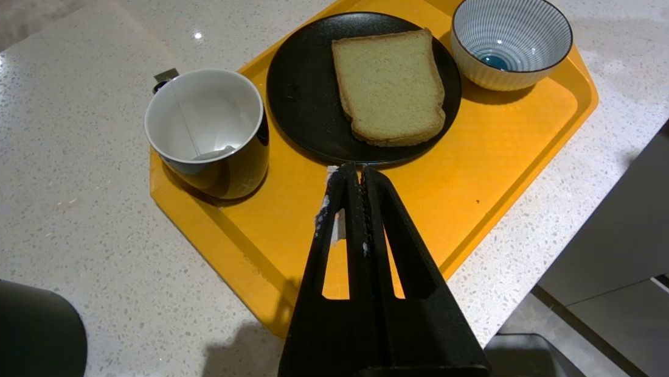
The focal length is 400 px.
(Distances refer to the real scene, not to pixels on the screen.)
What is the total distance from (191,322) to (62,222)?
0.166 metres

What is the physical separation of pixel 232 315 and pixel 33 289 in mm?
155

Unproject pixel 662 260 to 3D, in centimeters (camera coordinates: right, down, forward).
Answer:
(59.2, 13.0, 71.7)

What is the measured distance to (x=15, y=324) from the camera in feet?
0.793

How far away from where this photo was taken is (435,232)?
36.0cm

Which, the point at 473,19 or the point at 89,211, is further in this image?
the point at 473,19

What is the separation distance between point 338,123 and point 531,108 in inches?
8.17

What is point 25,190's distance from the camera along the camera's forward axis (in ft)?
1.245

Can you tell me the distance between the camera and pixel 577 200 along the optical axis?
379mm

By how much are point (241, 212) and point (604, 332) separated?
105.8 cm

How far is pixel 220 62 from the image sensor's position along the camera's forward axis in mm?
452

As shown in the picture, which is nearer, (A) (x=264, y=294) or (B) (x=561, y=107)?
(A) (x=264, y=294)

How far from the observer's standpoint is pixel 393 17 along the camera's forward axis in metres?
0.455

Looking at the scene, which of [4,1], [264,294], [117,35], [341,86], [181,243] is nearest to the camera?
[264,294]

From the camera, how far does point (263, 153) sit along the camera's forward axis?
0.330 meters

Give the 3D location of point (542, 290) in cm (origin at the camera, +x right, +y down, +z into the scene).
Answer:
(57.7, 28.2, 109.4)

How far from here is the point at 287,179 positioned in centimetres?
38.1

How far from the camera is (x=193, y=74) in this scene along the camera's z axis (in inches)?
12.35

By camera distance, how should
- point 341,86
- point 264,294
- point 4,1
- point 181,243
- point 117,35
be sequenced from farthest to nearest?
point 4,1 → point 117,35 → point 341,86 → point 181,243 → point 264,294

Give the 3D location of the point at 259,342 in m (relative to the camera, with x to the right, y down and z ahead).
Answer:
(-0.061, 0.126, 0.316)

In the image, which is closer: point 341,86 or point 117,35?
point 341,86

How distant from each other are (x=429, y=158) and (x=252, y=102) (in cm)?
18.4

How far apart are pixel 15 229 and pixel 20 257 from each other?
3.1 cm
